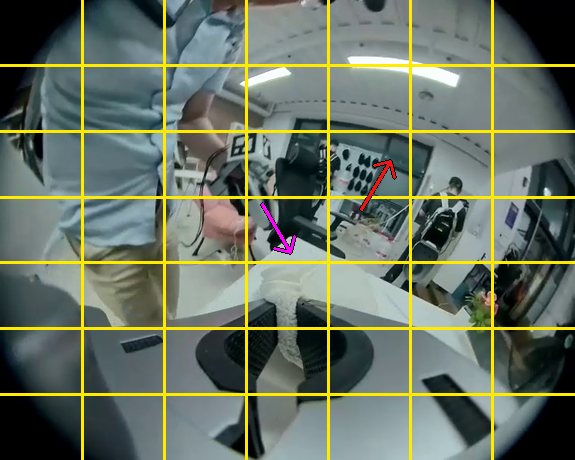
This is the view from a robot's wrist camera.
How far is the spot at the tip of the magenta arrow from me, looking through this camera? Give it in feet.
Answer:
Around 1.1ft.
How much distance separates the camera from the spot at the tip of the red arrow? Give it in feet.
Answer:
Around 7.6ft.
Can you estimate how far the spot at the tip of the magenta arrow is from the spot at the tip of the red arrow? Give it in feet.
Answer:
Around 11.1ft.
